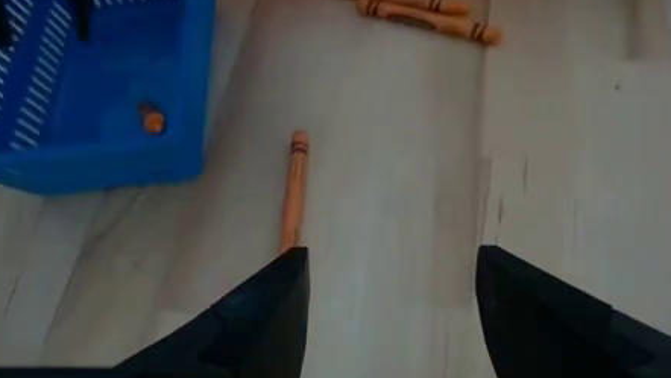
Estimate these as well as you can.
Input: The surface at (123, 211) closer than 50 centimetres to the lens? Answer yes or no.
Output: yes
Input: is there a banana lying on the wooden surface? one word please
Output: no
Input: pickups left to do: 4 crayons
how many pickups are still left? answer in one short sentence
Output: there are 4 crayons left to pick up.
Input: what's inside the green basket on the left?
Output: the basket is blue, not green
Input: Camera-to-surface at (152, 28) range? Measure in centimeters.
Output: ~29.8 centimetres
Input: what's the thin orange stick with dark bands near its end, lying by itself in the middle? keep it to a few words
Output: an orange crayon
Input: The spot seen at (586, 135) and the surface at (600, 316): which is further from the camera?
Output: the spot seen at (586, 135)
